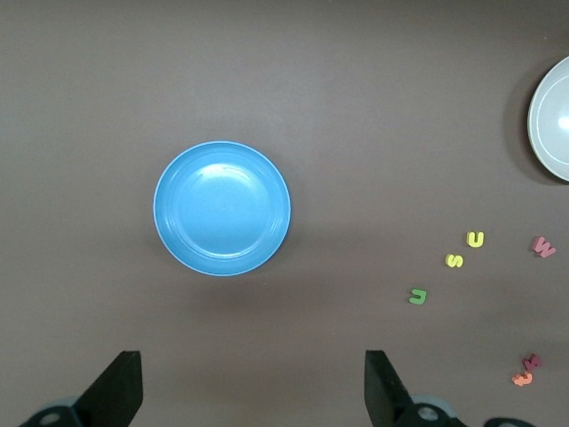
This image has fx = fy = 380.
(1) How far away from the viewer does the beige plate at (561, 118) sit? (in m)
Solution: Close to 0.582 m.
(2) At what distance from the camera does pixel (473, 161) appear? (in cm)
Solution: 58.8 cm, roughly.
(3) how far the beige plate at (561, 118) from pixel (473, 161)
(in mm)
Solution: 147 mm
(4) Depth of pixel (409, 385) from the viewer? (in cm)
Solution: Maybe 62.9 cm.
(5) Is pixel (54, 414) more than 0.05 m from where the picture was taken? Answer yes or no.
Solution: Yes
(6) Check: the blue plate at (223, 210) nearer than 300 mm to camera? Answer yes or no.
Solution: No
